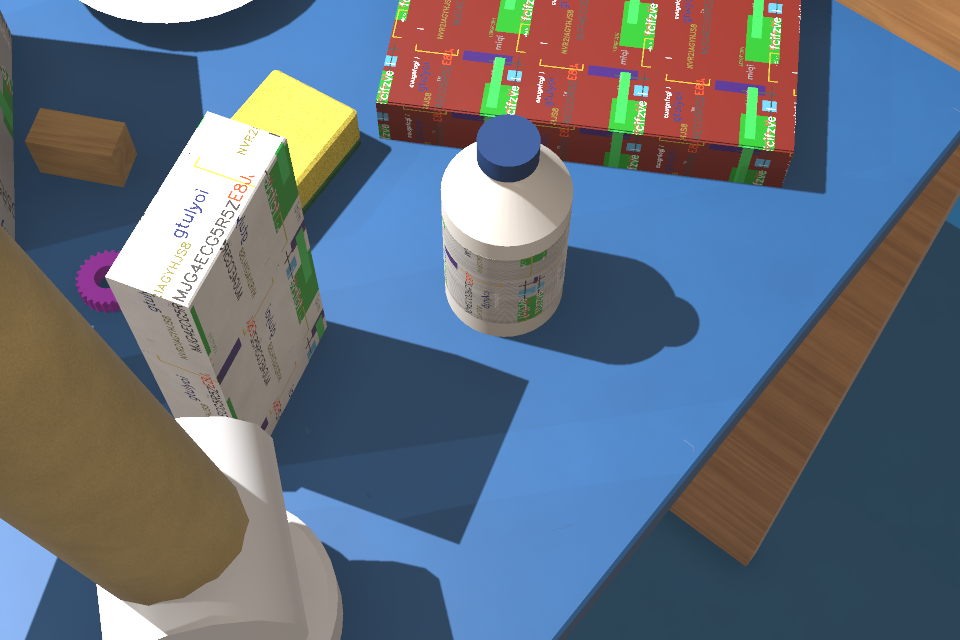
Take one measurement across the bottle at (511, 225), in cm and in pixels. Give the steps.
Actual size ≈ 6.3 cm
Opposite edges: (442, 225), (569, 225)
Size in pixels = 569 - 442 = 127 px
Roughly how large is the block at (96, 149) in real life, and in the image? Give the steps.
Actual size ≈ 6.0 cm
Opposite edges: (27, 137), (135, 156)
Size in pixels = sqrt((135 - 27)^2 + (156 - 137)^2) = 110 px
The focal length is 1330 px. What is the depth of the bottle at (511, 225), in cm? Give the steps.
Depth = focal length * actual size / size in pixels = 1330 * 6.3 / 127 = 66.0 cm
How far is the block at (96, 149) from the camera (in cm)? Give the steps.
Depth = focal length * actual size / size in pixels = 1330 * 6.0 / 110 = 72.5 cm
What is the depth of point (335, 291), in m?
0.739
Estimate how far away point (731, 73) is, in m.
0.767
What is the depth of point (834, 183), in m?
0.773
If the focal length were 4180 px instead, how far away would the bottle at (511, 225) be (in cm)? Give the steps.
Depth = focal length * actual size / size in pixels = 4180 * 6.3 / 127 = 207.4 cm
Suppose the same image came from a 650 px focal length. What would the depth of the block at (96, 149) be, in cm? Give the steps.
Depth = focal length * actual size / size in pixels = 650 * 6.0 / 110 = 35.5 cm
